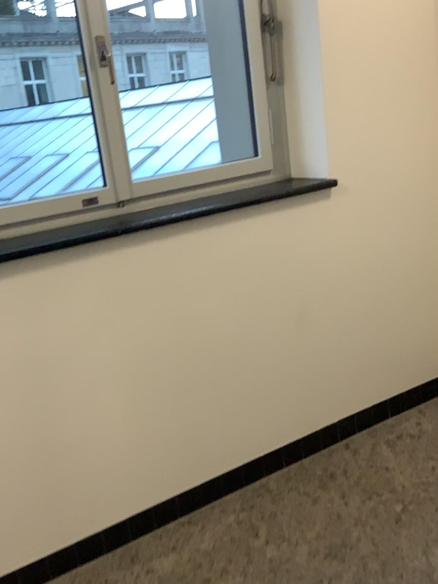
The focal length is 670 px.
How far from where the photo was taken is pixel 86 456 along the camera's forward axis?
223cm

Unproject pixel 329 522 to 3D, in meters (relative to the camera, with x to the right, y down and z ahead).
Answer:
(0.38, 0.79, 2.35)

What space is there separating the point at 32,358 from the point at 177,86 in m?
3.01

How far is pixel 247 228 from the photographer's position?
2429 millimetres

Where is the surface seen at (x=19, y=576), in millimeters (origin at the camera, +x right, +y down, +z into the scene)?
(-638, 909, 2159)

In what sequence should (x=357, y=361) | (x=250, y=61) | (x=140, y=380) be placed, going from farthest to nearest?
(x=357, y=361) → (x=250, y=61) → (x=140, y=380)

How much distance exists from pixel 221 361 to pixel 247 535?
0.60 metres

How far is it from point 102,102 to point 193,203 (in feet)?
1.58

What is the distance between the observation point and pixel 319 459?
273 centimetres

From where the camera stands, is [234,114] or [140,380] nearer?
[140,380]

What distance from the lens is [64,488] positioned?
7.23 feet

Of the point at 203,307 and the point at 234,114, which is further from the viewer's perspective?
the point at 234,114

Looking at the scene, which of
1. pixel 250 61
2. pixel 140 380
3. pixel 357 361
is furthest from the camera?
pixel 357 361

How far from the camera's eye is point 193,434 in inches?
96.9

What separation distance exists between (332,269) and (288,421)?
630mm

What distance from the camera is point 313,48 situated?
8.16 ft

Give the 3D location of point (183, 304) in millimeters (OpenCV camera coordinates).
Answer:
(-122, 44, 2341)

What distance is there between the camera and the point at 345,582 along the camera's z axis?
2060 millimetres

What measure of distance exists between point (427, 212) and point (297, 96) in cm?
83

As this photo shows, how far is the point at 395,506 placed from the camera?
7.84 feet

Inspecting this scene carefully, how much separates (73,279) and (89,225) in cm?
20

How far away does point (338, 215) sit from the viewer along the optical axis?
267cm
